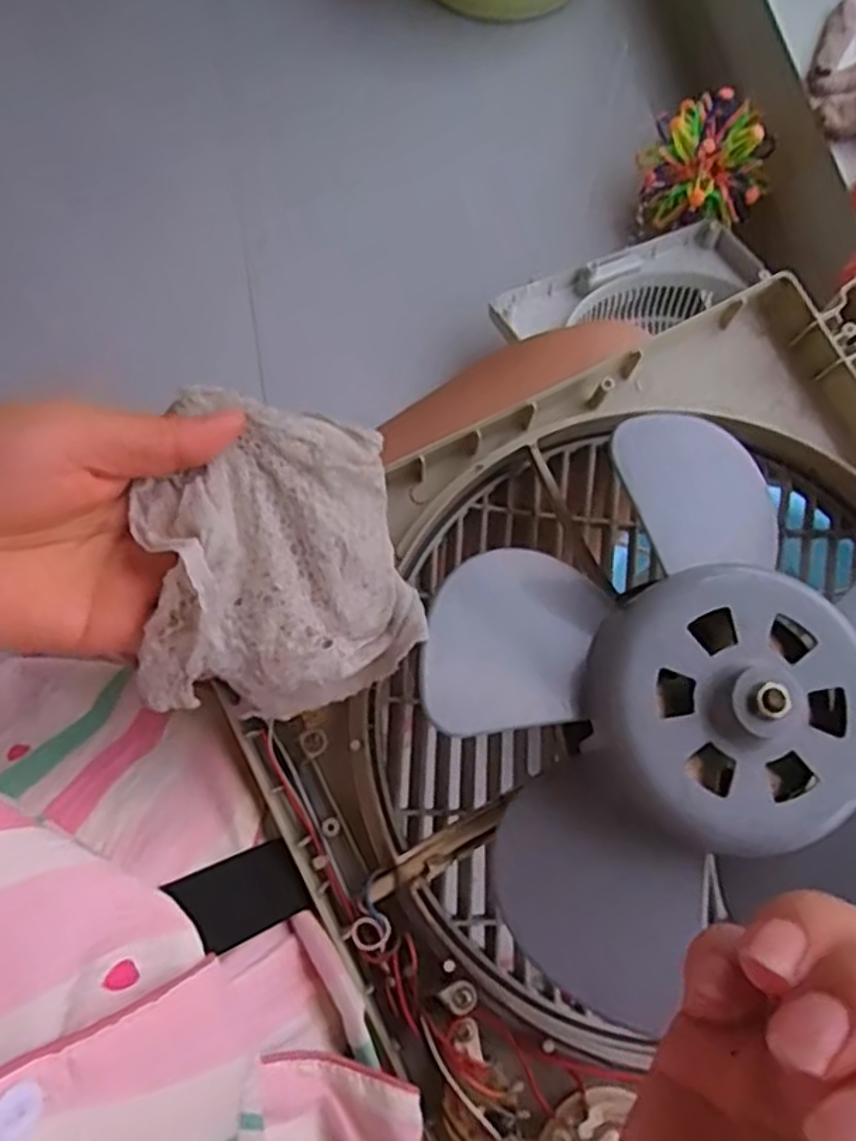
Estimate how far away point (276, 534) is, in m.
0.263
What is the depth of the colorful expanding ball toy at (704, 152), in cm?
101.5
